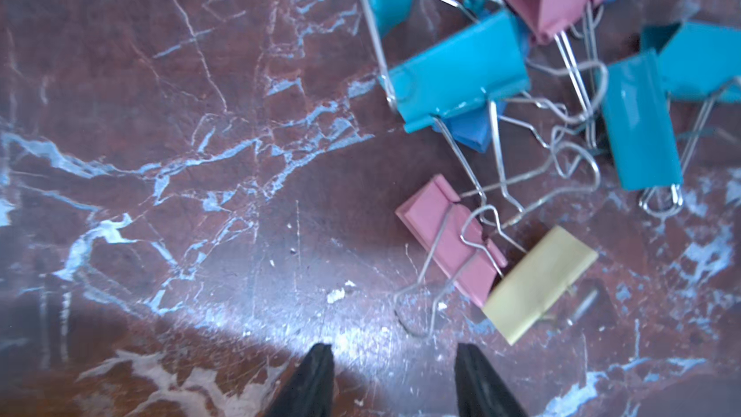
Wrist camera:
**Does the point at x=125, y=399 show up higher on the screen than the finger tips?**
no

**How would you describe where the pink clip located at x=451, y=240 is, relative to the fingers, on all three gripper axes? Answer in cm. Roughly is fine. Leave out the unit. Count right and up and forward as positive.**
2, 1, 5

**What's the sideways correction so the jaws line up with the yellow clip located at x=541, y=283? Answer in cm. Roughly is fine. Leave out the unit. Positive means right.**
6

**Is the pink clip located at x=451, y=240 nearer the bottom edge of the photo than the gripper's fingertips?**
no

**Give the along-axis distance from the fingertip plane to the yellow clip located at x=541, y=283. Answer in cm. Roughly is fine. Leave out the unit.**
4

